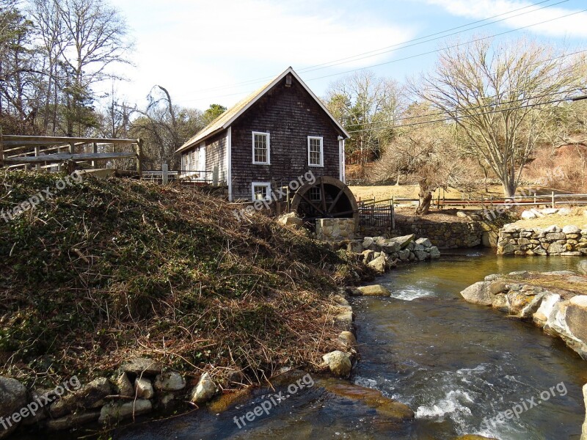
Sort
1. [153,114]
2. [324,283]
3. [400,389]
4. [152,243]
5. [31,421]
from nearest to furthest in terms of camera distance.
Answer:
[31,421] < [400,389] < [152,243] < [324,283] < [153,114]

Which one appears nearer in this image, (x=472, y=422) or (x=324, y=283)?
(x=472, y=422)

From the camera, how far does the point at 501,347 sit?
6043 millimetres

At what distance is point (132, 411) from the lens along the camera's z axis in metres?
4.11

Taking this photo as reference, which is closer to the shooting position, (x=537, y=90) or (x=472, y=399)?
(x=472, y=399)

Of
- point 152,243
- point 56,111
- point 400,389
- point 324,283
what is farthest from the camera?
point 56,111

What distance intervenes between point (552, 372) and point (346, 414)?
10.4 ft

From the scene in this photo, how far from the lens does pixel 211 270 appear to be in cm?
658

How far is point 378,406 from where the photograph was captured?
4316 mm

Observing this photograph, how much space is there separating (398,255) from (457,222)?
7573 mm

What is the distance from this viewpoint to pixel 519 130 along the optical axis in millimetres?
25609

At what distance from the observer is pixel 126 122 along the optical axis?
88.2ft

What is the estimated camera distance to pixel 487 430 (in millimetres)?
3957

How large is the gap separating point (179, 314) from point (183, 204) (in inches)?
137

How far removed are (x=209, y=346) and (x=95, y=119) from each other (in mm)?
21988

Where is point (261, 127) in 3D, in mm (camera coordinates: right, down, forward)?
(-1378, -4007, 16188)

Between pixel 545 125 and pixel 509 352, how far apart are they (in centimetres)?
2573

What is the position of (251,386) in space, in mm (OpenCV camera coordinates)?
(-527, 2078, 4688)

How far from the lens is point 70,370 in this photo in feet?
14.1

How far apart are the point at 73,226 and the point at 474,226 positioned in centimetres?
2043

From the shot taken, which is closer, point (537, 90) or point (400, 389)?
point (400, 389)

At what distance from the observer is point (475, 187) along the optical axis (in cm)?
2267

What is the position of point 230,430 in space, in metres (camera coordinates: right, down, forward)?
(-0.66, 2.20, 3.91)
